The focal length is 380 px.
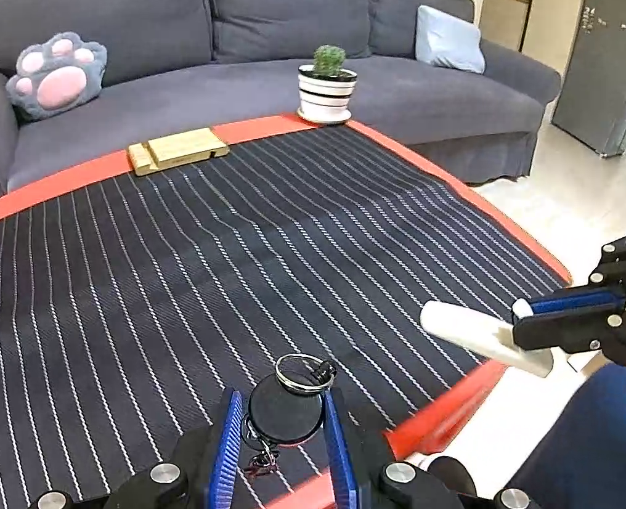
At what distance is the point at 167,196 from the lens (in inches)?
16.29

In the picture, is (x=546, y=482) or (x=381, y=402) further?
(x=546, y=482)

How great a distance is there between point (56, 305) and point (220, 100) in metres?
0.66

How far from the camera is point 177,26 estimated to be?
38.82 inches

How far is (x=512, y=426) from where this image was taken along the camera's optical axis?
28.67 inches

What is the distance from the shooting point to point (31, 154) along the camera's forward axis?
59.5 cm

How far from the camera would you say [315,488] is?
193 mm

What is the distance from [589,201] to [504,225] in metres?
1.91

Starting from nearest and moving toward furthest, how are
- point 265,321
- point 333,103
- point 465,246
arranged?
point 265,321 → point 465,246 → point 333,103

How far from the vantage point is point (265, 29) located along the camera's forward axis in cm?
112.1

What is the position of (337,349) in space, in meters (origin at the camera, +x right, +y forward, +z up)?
(0.019, 0.275, -0.070)

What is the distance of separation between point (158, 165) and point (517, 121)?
1514 mm

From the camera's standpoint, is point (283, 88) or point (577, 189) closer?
point (283, 88)

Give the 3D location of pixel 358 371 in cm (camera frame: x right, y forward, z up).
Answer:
(3.3, 26.2, -8.3)

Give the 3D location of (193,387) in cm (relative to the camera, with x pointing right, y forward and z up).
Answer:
(-8.1, 23.7, -9.0)

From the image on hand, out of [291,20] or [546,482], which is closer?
[546,482]

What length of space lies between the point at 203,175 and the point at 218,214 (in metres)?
0.09

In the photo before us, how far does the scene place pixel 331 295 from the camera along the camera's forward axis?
31.8cm

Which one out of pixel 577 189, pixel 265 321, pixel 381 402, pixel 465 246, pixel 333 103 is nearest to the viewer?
pixel 381 402

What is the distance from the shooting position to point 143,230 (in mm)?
363

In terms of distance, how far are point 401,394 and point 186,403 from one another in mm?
149

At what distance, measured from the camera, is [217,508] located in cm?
6.6

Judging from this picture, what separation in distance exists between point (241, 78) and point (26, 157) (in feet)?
1.97
